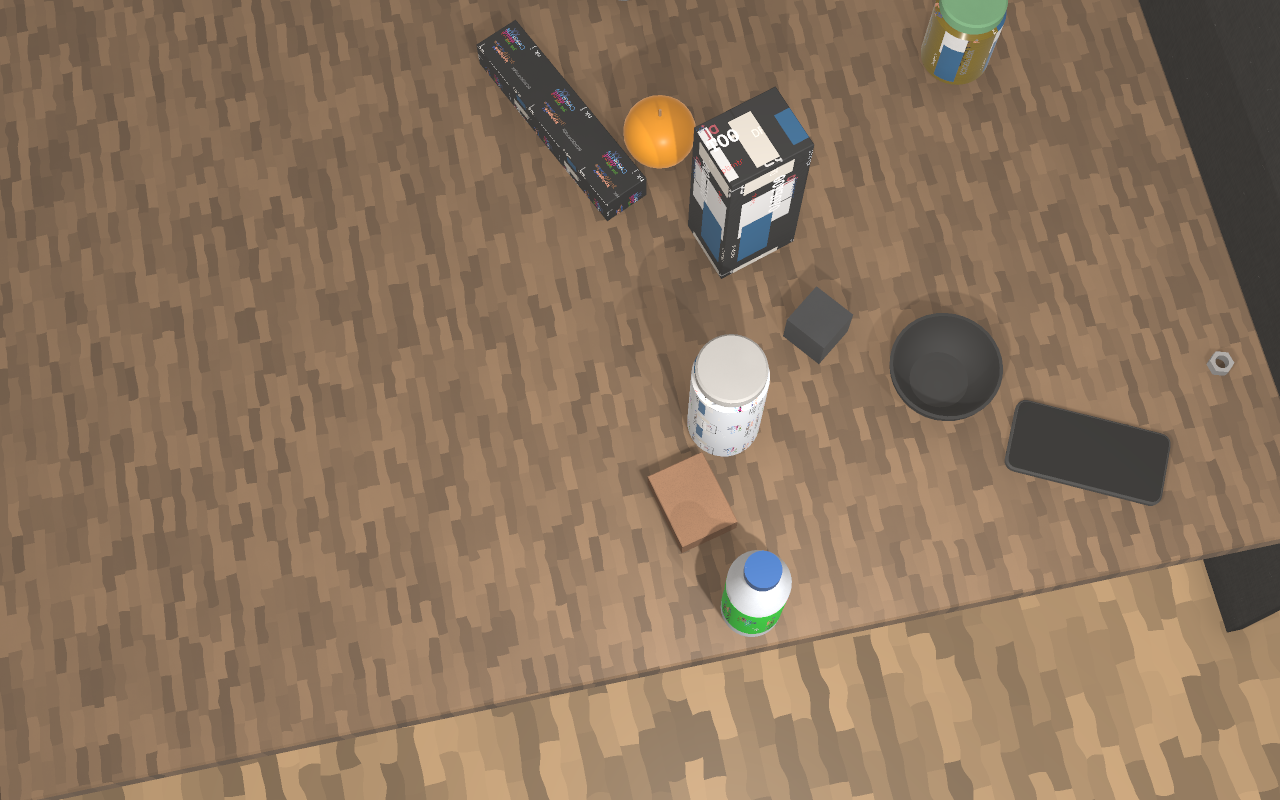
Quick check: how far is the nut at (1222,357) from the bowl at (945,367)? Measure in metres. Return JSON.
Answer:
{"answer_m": 0.25}
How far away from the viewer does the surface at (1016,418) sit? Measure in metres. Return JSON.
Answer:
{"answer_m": 1.44}
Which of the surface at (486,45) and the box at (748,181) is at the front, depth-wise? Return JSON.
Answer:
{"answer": "box at (748,181)"}
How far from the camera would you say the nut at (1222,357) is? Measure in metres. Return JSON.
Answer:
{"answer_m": 1.46}
